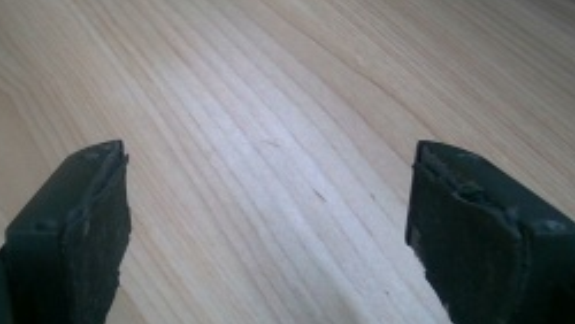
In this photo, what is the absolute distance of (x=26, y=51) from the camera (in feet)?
0.647

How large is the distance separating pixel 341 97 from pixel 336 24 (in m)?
0.035

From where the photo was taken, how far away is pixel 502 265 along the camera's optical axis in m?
0.072

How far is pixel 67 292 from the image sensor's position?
64mm

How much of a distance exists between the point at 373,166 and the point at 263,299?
0.058 meters

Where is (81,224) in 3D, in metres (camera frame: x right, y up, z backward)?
(-0.029, -0.009, -0.068)

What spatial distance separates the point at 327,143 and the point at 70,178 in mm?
113

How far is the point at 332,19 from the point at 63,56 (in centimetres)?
11.1

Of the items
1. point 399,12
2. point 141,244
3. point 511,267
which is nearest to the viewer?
point 511,267

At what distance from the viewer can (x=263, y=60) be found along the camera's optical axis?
194 millimetres

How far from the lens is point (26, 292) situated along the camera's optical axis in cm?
6.3

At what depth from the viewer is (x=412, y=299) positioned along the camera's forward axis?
0.154 m

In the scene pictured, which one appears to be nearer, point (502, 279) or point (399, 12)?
point (502, 279)

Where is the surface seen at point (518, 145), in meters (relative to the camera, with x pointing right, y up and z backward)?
(0.077, 0.006, -0.178)

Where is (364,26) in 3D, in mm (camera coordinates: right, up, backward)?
(30, 54, -202)

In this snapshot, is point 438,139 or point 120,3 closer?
point 438,139

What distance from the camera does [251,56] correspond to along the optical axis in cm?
19.5

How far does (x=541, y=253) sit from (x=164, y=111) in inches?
5.63

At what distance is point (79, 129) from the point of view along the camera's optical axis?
180mm

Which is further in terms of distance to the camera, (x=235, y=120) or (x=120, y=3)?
(x=120, y=3)

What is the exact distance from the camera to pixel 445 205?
0.085m

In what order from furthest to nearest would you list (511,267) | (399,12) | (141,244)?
(399,12), (141,244), (511,267)

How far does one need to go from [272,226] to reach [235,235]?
0.040ft
